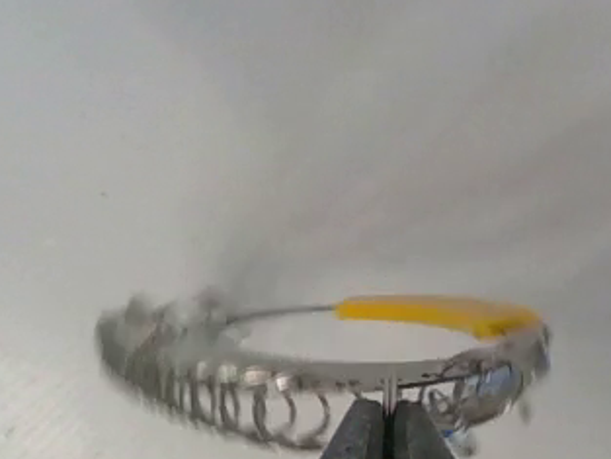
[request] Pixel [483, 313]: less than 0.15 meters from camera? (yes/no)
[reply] no
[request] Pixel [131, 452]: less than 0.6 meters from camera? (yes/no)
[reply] yes
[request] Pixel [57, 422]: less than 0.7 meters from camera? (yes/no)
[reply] yes
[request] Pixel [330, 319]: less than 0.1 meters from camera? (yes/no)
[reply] no
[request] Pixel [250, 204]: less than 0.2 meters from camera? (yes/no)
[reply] no
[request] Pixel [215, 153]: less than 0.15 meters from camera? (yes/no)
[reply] no
